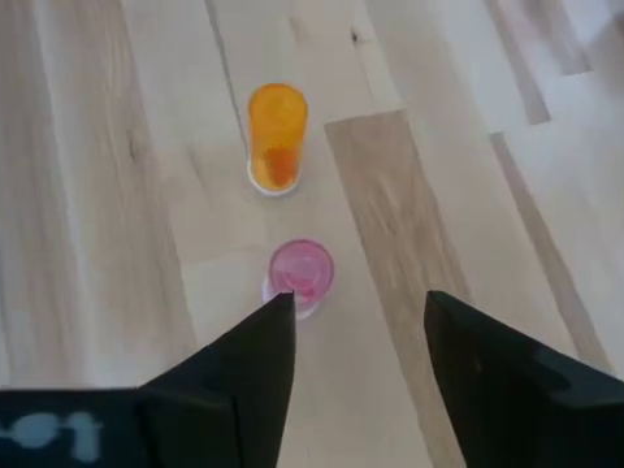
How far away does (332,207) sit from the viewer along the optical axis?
214 millimetres

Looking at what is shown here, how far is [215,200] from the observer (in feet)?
0.686

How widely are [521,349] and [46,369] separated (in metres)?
0.191

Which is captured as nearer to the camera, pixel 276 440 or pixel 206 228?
pixel 276 440

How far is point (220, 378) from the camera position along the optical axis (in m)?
0.064

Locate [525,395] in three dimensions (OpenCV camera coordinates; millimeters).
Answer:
(31, 24, 60)

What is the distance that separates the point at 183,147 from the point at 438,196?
0.440ft

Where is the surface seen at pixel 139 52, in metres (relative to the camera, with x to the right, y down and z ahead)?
(-0.092, -0.097, 0.227)

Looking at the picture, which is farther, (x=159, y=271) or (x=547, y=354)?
(x=159, y=271)

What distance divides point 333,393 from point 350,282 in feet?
0.169

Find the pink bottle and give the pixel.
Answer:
(300, 271)

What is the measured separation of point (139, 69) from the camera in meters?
0.225

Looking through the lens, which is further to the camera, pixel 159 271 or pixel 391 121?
pixel 391 121

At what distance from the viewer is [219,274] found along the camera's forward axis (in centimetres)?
20.0

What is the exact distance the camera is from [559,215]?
22.5 cm

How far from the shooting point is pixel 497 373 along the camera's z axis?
0.067m

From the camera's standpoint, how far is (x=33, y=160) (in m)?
0.206

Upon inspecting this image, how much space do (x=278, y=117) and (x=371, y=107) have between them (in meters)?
0.091
